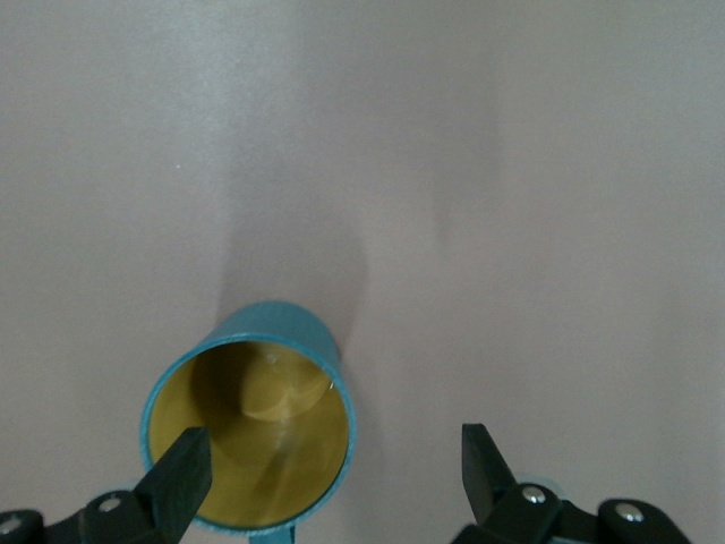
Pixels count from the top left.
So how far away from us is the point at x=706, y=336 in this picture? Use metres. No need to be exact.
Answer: around 0.29 metres
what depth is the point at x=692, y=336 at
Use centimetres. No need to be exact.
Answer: around 28 centimetres
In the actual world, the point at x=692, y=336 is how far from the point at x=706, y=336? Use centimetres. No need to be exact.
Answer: around 1 centimetre
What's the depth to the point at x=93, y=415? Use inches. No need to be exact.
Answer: around 10 inches
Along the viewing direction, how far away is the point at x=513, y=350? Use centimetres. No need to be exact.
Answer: around 27 centimetres
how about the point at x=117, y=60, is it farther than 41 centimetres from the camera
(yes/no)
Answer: no
